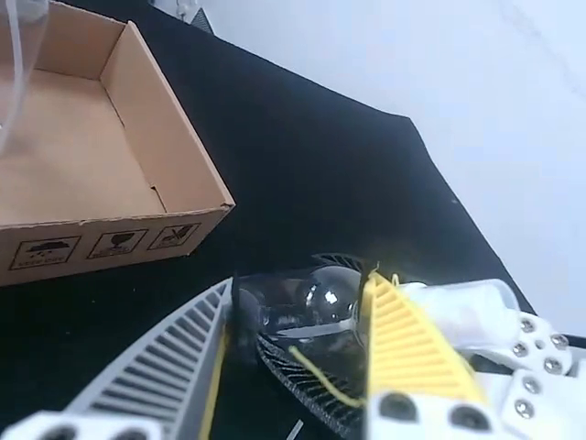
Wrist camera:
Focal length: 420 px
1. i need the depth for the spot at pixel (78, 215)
23.0 centimeters.
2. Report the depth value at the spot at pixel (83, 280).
21.4 centimeters.
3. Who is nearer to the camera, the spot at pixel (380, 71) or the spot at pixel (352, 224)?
The spot at pixel (352, 224).
